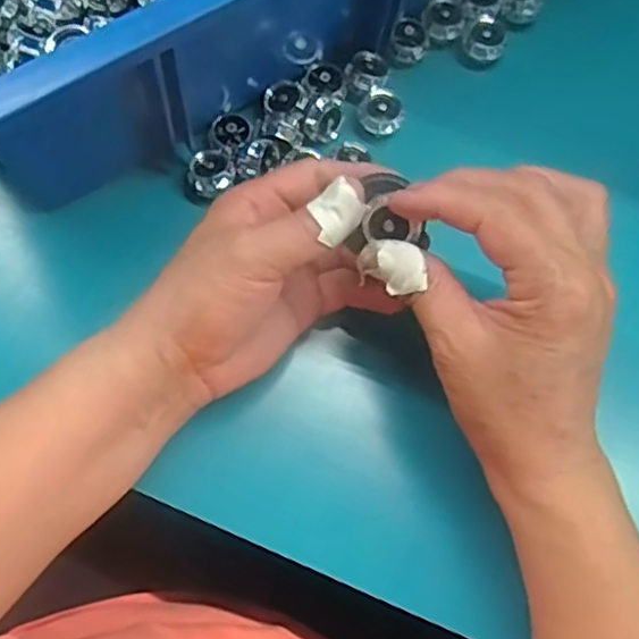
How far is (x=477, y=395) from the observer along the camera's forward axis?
286 millimetres

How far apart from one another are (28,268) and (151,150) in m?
0.088

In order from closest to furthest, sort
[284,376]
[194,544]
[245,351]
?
[245,351]
[284,376]
[194,544]

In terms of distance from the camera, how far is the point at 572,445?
28.4 centimetres

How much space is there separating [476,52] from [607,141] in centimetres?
9.9

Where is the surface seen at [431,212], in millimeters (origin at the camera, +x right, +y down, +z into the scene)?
(43, -41, 287)

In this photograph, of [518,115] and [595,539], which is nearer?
[595,539]

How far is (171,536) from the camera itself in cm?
56.5

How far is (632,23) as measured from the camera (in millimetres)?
450

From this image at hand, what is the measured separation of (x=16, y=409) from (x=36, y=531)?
2.02 inches

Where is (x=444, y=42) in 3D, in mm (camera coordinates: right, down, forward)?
(72, -159, 430)

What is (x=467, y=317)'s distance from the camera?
29.1 centimetres

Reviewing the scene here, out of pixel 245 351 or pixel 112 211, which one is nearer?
pixel 245 351

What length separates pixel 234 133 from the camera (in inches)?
15.35

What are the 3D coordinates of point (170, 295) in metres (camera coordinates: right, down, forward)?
(-0.061, -0.010, 0.302)

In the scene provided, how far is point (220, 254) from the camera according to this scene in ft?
0.966

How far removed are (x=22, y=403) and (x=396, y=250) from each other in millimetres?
167

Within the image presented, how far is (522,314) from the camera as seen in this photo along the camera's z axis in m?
0.274

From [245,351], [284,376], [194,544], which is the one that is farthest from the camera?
[194,544]

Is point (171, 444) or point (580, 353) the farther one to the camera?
point (171, 444)

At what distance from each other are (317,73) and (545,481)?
24.7 cm

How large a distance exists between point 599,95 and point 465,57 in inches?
3.37

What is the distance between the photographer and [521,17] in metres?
0.436
